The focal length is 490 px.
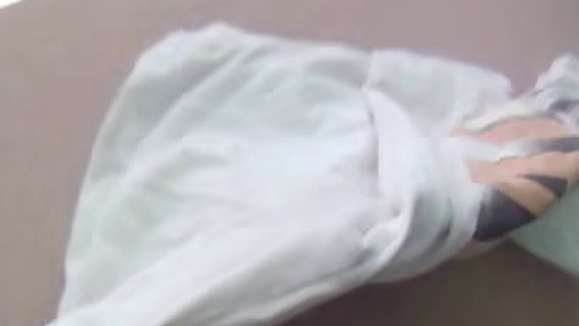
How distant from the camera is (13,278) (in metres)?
0.252

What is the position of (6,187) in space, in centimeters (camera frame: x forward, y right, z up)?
(28.1, -18.3, -1.2)

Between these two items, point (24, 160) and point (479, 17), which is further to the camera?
point (479, 17)

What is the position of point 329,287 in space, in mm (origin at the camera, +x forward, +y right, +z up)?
(151, 13, -38)

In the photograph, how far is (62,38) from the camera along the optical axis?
35.6 centimetres

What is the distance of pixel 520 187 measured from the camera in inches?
8.28

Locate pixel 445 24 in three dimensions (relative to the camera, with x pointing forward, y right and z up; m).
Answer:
(0.478, 0.170, 0.143)

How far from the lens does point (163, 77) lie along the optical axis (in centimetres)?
31.1

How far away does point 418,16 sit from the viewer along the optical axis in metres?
0.472

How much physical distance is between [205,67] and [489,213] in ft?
0.655

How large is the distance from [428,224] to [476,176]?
50mm

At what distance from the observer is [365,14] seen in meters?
0.449

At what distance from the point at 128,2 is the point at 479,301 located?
0.362m

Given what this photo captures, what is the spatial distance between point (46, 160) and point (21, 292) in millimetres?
94

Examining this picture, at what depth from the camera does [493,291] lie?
1.106ft

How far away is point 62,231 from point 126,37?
173mm

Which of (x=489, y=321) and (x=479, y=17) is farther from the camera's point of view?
(x=479, y=17)

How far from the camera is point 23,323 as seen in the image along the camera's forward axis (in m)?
0.241

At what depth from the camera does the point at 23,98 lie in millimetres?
319

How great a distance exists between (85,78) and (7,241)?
5.47 inches
